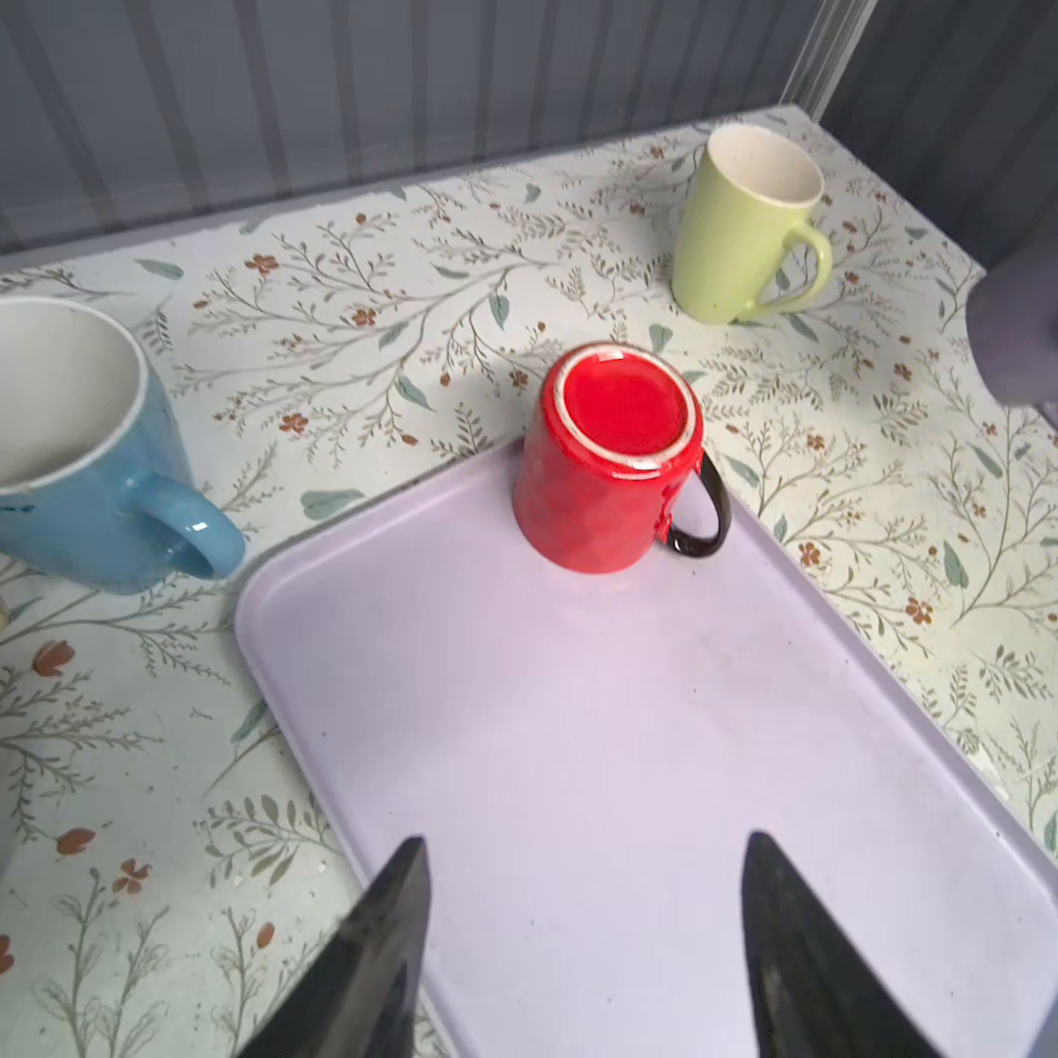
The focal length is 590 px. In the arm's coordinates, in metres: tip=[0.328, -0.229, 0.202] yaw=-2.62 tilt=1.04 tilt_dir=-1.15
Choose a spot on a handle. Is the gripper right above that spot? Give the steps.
Handle: at (168, 501)
Spot straight below the gripper: (499, 913)
Gap right in the image ≈ -0.131 m
Gap up in the image ≈ 0.115 m
Image right, in the arm's axes = (cos(yaw), sin(yaw)) = (cos(-2.62), sin(-2.62)) = (-0.867, -0.498)
Image up, in the arm's axes = (-sin(yaw), cos(yaw)) = (0.498, -0.867)
Move = gap right × image right + gap up × image up = -0.131 × (-0.867, -0.498) + 0.115 × (0.498, -0.867) = (0.171, -0.034) m
Target = tip + move = (0.328, -0.229) + (0.171, -0.034) = (0.499, -0.263) m
Distance to move = √(0.171² + (-0.034)²) = 0.174 m
Lined up (within 0.02 m)? 0.174 ≥ 0.02, so no
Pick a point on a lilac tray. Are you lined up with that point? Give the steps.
Lilac tray: at (580, 725)
Spot straight below the gripper: (499, 913)
Gap right in the image ≈ 0.034 m
Gap up in the image ≈ 0.074 m
Image right, in the arm's axes = (cos(yaw), sin(yaw)) = (cos(-2.62), sin(-2.62)) = (-0.867, -0.498)
Image up, in the arm's axes = (-sin(yaw), cos(yaw)) = (0.498, -0.867)
Move = gap right × image right + gap up × image up = 0.034 × (-0.867, -0.498) + 0.074 × (0.498, -0.867) = (0.007, -0.081) m
Target = tip + move = (0.328, -0.229) + (0.007, -0.081) = (0.335, -0.310) m
Distance to move = √(0.007² + (-0.081)²) = 0.081 m
Lined up (within 0.02 m)? 0.081 ≥ 0.02, so no
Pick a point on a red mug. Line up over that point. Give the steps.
Red mug: at (610, 460)
Spot straight below the gripper: (499, 913)
Gap right in the image ≈ 0.032 m
Gap up in the image ≈ 0.158 m
Image right, in the arm's axes = (cos(yaw), sin(yaw)) = (cos(-2.62), sin(-2.62)) = (-0.867, -0.498)
Image up, in the arm's axes = (-sin(yaw), cos(yaw)) = (0.498, -0.867)
Move = gap right × image right + gap up × image up = 0.032 × (-0.867, -0.498) + 0.158 × (0.498, -0.867) = (0.051, -0.153) m
Target = tip + move = (0.328, -0.229) + (0.051, -0.153) = (0.379, -0.382) m
Distance to move = √(0.051² + (-0.153)²) = 0.161 m
Already lined up (within 0.02 m)? 0.161 ≥ 0.02, so no
